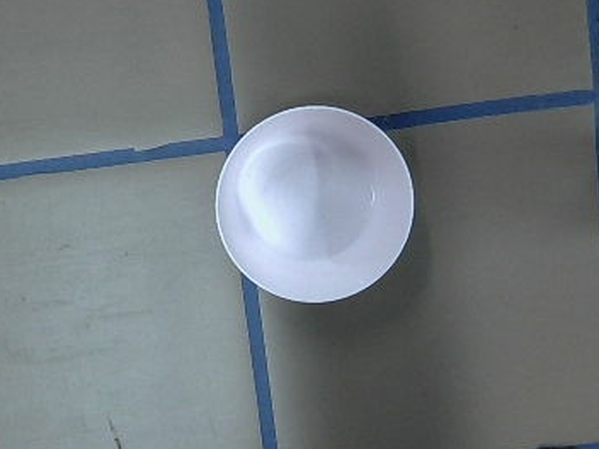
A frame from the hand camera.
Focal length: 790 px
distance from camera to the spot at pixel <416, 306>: 54 cm
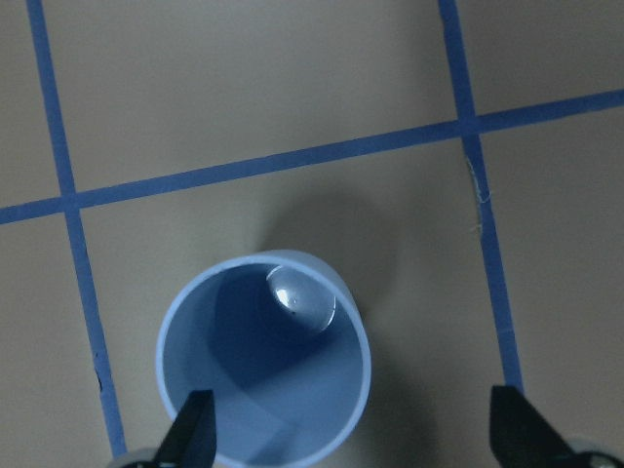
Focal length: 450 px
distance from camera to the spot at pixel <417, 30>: 25 cm
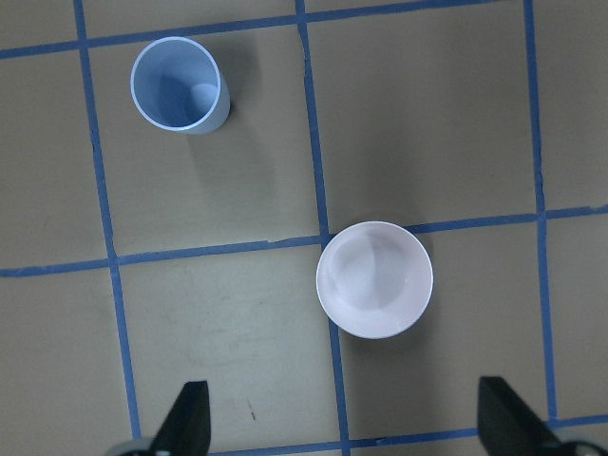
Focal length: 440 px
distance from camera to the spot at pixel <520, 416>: 12 cm
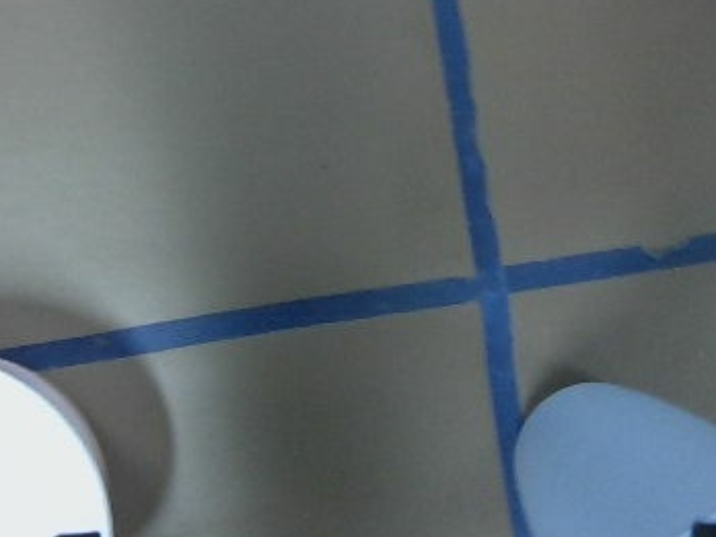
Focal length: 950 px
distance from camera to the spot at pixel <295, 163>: 33 cm
